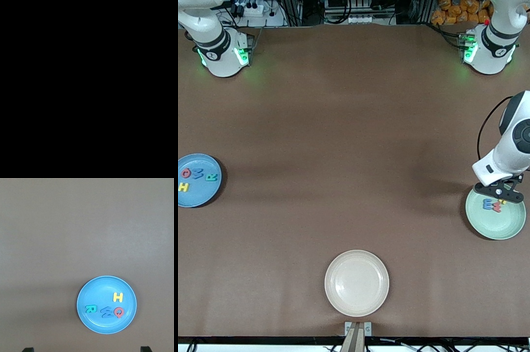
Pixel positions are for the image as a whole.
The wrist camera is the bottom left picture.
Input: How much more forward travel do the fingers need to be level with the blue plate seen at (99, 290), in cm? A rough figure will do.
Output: 44 cm
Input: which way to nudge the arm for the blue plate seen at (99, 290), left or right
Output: right
